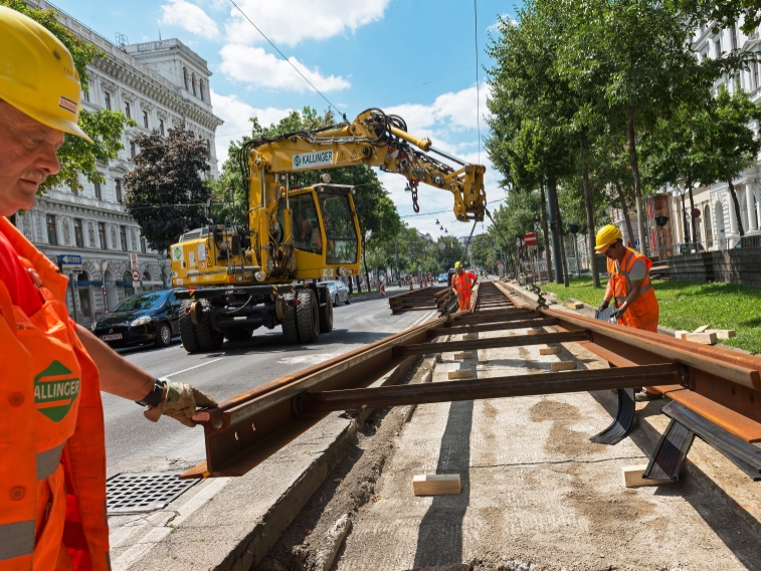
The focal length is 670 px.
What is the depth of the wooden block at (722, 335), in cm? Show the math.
Edge pixels: (705, 332), (735, 333)
Real size ≈ 38.1 cm
Apparent size = sqrt((735 - 705)^2 + (333 - 332)^2) = 30 px
Depth = focal length * real size / apparent size = 670 * 38.1 / 30 = 850.9 cm
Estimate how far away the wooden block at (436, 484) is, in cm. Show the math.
Edge pixels: (413, 485), (461, 484)
Real size ≈ 28.4 cm
Apparent size = sqrt((461 - 413)^2 + (485 - 484)^2) = 48 px
Depth = focal length * real size / apparent size = 670 * 28.4 / 48 = 396.4 cm
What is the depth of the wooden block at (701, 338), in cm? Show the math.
Edge pixels: (685, 338), (716, 339)
Real size ≈ 36.2 cm
Apparent size = sqrt((716 - 685)^2 + (339 - 338)^2) = 31 px
Depth = focal length * real size / apparent size = 670 * 36.2 / 31 = 782.4 cm
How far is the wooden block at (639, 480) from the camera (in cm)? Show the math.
Edge pixels: (624, 483), (670, 480)
Real size ≈ 26.6 cm
Apparent size = sqrt((670 - 624)^2 + (483 - 480)^2) = 46 px
Depth = focal length * real size / apparent size = 670 * 26.6 / 46 = 387.4 cm
